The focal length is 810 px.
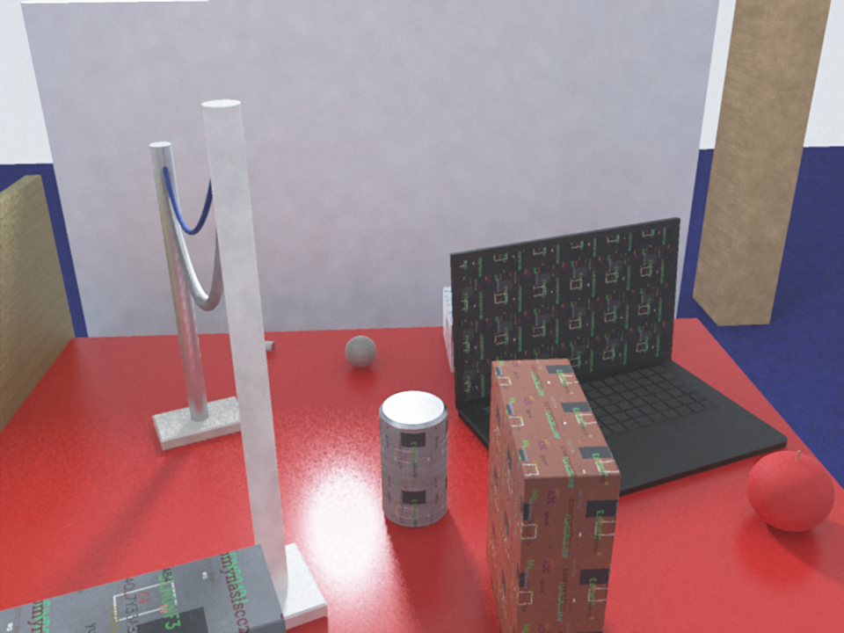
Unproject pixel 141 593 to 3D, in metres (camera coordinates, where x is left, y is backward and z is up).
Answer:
(0.148, -0.426, -0.146)

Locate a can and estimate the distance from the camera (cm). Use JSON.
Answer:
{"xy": [414, 459], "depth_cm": 76.0}

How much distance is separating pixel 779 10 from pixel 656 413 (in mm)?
1994

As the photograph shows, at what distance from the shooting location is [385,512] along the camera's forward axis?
2.650 feet

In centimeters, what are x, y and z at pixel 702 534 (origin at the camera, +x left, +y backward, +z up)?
(-27.2, -78.7, -21.3)

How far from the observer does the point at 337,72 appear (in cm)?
115.8

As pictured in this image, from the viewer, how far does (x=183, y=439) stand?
3.045 feet

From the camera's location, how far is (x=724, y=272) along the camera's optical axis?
2834mm

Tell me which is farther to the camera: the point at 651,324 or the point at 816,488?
the point at 651,324

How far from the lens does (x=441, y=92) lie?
117.8 centimetres

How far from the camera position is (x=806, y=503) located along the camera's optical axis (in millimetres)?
751

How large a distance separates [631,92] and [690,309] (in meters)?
2.00

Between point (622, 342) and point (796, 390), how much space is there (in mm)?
1712

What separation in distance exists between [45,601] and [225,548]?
14.24 inches

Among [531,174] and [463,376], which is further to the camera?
[531,174]

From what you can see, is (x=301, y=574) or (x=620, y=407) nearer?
(x=301, y=574)

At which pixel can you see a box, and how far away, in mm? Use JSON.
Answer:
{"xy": [548, 501], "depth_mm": 536}

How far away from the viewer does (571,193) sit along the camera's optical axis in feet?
4.11

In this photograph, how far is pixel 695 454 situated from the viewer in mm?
888
